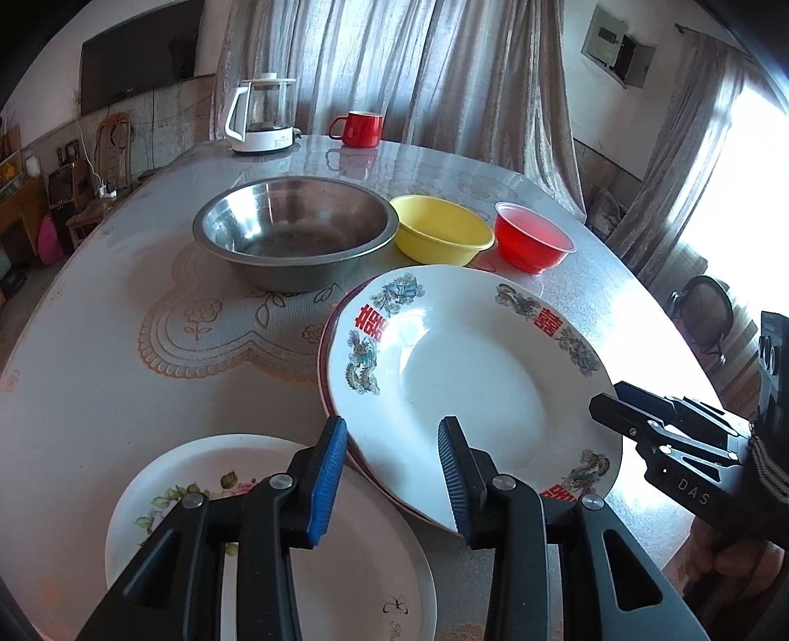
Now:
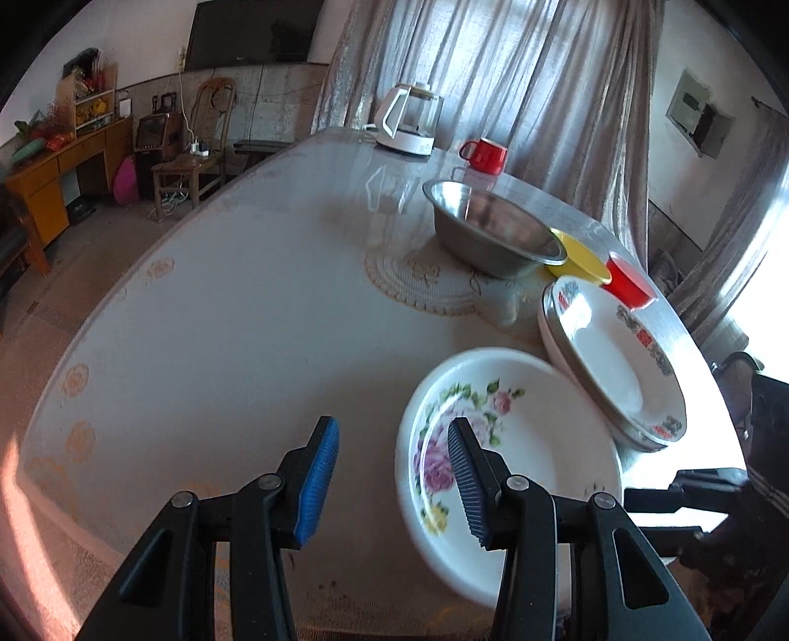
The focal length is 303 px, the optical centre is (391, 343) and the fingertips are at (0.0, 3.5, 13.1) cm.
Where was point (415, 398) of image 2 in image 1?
[112, 522]
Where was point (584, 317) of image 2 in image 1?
[430, 321]
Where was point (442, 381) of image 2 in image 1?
[143, 493]
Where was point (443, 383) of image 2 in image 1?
[147, 493]
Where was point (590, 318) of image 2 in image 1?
[442, 319]
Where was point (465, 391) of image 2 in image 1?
[192, 491]
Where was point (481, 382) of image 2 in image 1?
[210, 478]
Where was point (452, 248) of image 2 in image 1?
[239, 273]
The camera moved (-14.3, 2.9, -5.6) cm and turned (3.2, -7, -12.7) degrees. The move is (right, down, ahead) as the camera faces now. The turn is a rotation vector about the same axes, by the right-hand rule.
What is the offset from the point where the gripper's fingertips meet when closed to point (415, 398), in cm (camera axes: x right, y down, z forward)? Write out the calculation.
Match in image 1: (112, 522)
Lens distortion: too large to triangulate
Depth ≈ 14.2 cm
Right of the camera = (x - centre x) * depth / focal length = (415 - 391) * 14.2 / 303 = 1.1 cm
Down from the camera = (y - centre y) * depth / focal length = (398 - 343) * 14.2 / 303 = 2.6 cm
Offset = (right, down, depth) - fingertips = (1.1, 2.6, 14.2) - (0.0, 3.5, 13.1) = (1.1, -0.9, 1.1) cm
Would the fingertips close on that exact spot? maybe
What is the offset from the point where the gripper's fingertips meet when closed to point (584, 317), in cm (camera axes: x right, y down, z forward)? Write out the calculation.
Match in image 1: (430, 321)
Lens distortion: too large to triangulate
Depth ≈ 26.1 cm
Right of the camera ≈ 19.5 cm
Down from the camera ≈ -2.6 cm
Offset = (right, down, depth) - fingertips = (19.5, -2.6, 26.1) - (0.0, 3.5, 13.1) = (19.5, -6.1, 13.0) cm
Would the fingertips close on that exact spot? no
